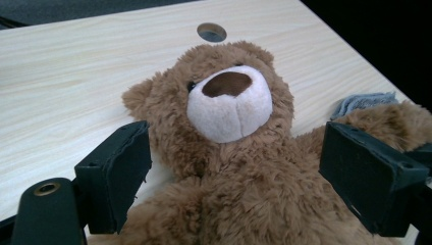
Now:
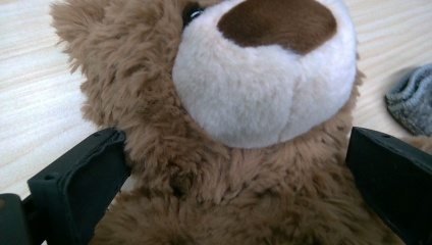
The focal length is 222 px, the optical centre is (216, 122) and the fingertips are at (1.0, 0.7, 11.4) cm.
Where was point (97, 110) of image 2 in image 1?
[154, 138]
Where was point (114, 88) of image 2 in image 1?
[161, 125]
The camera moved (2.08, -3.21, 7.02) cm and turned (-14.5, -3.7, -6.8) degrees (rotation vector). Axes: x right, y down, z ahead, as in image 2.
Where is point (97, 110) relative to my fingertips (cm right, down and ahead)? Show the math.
Same point in image 1: (154, 138)
Lens distortion: small
With the camera's turn undone = (154, 138) rotated by (14.5, 3.7, 6.8) degrees = (170, 75)
Disparity in x = 170 - 97 = 73 px
Pixels from centre = 170 - 216 = -46 px
Depth = (focal length * move right - pixels from centre * move ahead) / disparity = (222 * 2.08 - (-46) * 7.02) / 73 = (461.76 - (-322.92)) / 73 = 784.68 / 73 = 10.7 cm
Right of the camera = (x - centre x) * depth / focal length = (97 - 216) * 10.7 / 222 = -5.7 cm
Down from the camera = (y - centre y) * depth / focal length = (110 - 122) * 10.7 / 222 = -0.6 cm
Offset = (right, down, depth) - fingertips = (-5.7, -0.6, 10.7) - (1.0, 0.7, 11.4) = (-6.7, -1.3, -0.7) cm
Between the fingers? no
